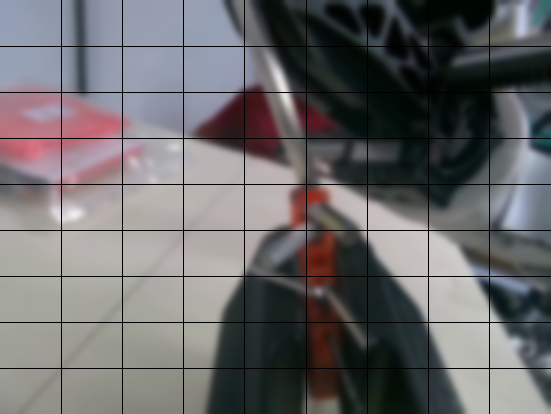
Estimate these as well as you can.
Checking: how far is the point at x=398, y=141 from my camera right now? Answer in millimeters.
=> 99
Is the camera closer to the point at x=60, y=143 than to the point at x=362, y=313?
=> no
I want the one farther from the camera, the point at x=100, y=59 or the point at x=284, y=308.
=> point at x=100, y=59
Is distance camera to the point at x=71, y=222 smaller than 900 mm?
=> yes
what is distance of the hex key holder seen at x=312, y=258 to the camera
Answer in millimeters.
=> 77
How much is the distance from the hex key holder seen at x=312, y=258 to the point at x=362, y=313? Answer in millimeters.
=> 19
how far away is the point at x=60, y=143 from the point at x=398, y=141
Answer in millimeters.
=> 409
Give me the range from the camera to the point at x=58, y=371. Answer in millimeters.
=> 222
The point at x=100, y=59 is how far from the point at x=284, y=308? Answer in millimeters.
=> 1008
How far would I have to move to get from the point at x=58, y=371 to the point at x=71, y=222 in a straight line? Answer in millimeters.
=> 178
